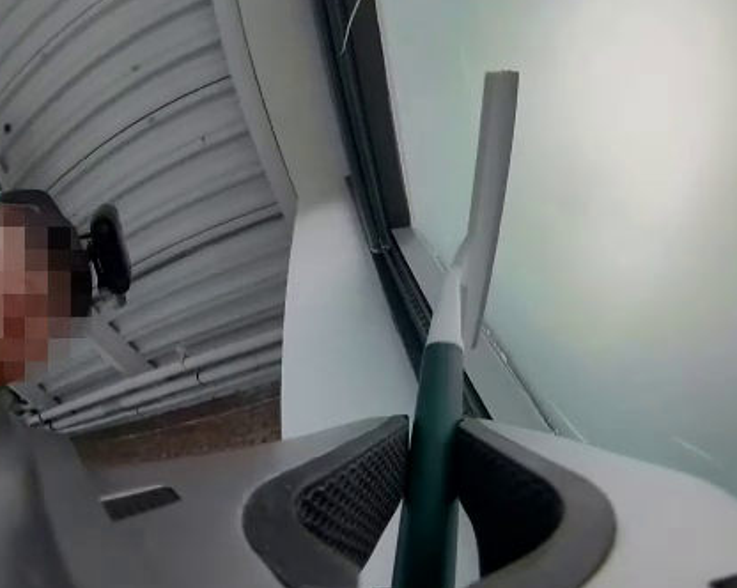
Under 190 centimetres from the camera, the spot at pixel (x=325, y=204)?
yes
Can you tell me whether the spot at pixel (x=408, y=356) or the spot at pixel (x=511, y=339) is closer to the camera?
the spot at pixel (x=511, y=339)
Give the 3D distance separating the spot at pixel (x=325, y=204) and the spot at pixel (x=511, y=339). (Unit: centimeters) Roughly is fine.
99 centimetres
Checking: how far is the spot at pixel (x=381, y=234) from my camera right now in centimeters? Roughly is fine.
62 centimetres
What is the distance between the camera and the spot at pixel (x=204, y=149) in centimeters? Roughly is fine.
130 centimetres
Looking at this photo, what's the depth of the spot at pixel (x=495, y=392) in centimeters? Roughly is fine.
30 centimetres
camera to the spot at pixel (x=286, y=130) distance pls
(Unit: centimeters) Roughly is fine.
110 centimetres
